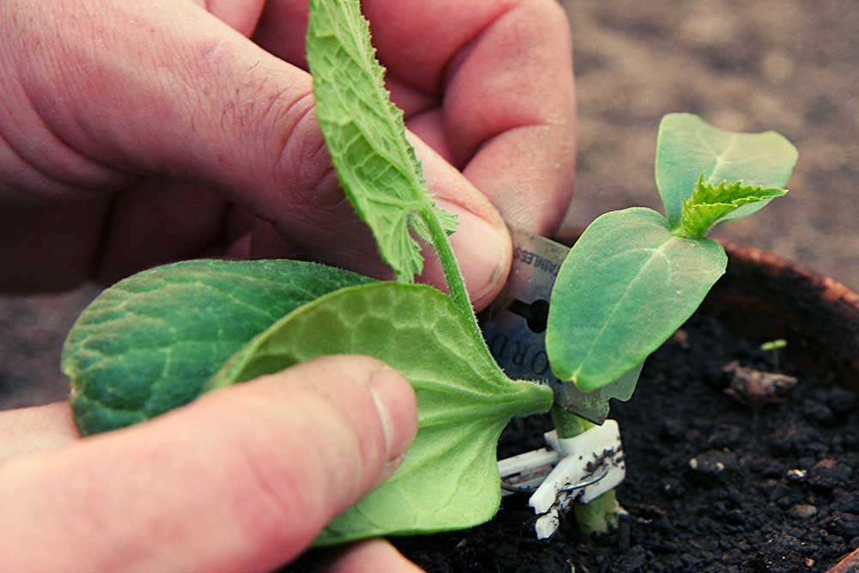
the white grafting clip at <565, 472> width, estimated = 1.4 cm
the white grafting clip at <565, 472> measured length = 2.3 cm
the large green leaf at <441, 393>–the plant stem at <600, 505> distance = 4.8 cm
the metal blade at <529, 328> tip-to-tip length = 4.0 cm
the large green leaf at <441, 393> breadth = 4.1 cm
